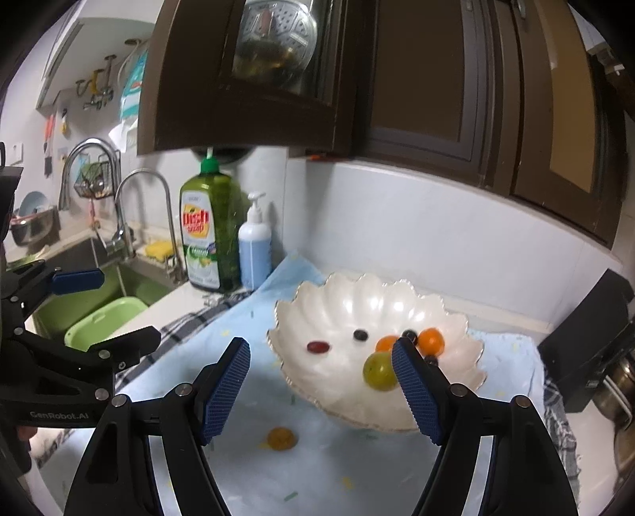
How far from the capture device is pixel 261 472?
177 millimetres

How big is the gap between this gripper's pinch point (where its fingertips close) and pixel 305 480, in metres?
0.171

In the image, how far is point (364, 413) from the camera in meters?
0.244

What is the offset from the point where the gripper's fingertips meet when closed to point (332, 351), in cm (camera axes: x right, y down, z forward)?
(1.5, 7.4, 20.7)

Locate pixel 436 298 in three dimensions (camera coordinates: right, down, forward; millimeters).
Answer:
(192, 42, 374)

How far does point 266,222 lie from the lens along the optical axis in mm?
466

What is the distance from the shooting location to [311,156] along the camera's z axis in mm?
411

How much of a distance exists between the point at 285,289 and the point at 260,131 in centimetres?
29.6

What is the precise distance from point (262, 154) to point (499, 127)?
1.491 ft

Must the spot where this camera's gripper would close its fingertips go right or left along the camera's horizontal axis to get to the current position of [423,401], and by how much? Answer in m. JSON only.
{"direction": "right", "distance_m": 0.036}

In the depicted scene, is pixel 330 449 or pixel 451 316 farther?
pixel 451 316

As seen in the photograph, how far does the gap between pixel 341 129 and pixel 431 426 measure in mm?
402

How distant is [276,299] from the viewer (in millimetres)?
442

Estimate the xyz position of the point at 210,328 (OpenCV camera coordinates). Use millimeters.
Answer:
(-170, 86, 345)

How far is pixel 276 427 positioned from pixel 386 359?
147mm

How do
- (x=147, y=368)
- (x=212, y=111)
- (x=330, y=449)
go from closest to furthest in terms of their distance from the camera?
(x=212, y=111) → (x=330, y=449) → (x=147, y=368)

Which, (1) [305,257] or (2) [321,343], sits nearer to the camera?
(2) [321,343]

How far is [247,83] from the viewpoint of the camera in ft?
0.596

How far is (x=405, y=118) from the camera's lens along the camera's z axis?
0.426 meters

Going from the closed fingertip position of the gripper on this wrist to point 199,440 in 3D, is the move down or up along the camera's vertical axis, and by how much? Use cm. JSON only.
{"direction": "down", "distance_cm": 1.6}

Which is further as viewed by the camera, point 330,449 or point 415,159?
point 415,159

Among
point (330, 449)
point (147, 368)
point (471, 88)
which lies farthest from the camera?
point (471, 88)

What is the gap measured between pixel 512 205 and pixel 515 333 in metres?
0.243

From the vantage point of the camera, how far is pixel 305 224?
44.2cm

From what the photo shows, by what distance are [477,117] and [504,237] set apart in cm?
27.3

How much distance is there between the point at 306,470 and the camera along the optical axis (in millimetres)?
184

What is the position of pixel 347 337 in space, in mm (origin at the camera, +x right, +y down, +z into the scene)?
(40, 98, 364)
